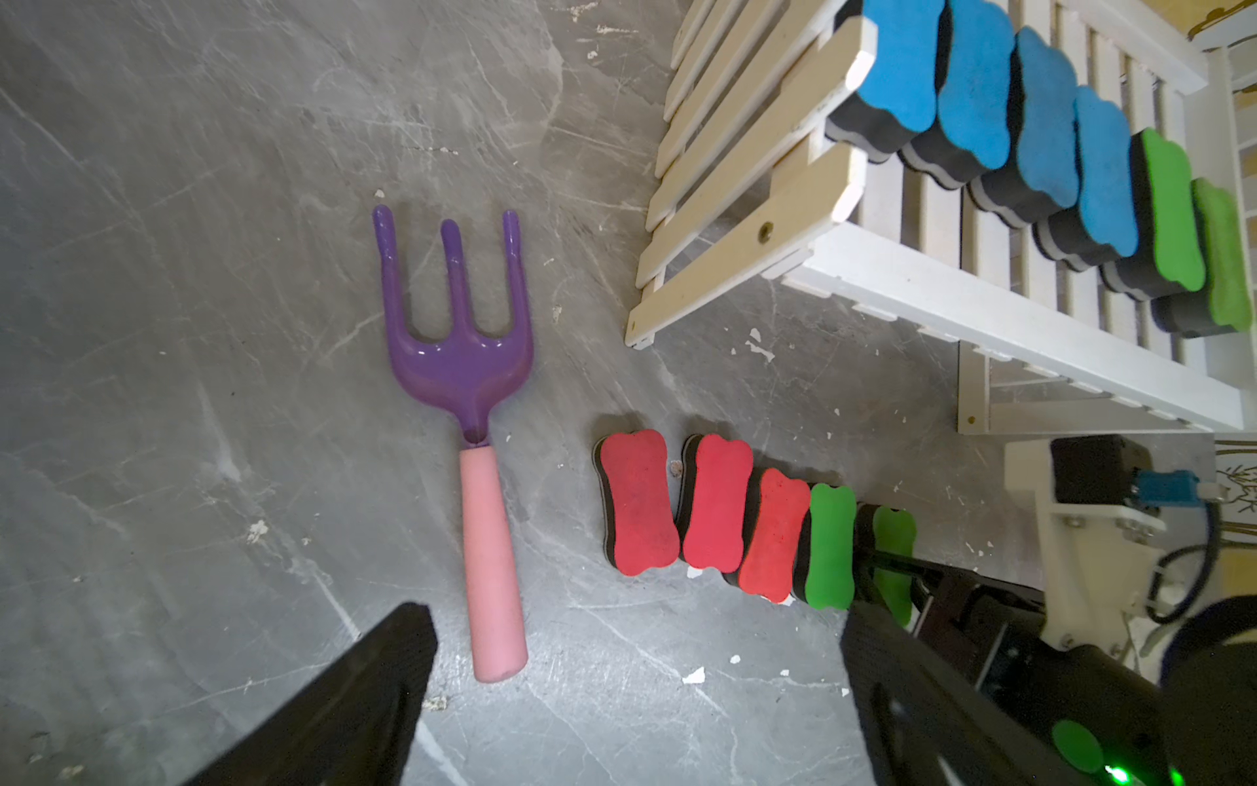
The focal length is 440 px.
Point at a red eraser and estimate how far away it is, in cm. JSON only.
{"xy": [630, 456], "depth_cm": 24.1}
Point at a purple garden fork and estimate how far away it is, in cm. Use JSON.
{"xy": [465, 372], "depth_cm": 22.8}
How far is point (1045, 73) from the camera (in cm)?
18.2
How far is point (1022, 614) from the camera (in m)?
0.189
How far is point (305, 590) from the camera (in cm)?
20.2
